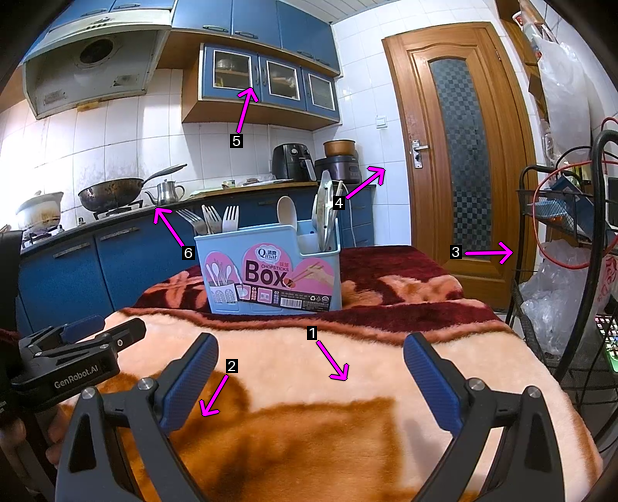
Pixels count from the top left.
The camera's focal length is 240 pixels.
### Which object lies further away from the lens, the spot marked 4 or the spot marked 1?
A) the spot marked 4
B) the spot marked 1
A)

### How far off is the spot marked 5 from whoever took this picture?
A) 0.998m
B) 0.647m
A)

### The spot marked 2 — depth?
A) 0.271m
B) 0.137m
B)

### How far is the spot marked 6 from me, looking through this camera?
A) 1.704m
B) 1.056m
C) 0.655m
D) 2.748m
C)

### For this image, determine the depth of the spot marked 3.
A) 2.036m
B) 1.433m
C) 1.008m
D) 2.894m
C)

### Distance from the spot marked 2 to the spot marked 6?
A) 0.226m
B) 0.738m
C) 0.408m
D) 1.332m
B)

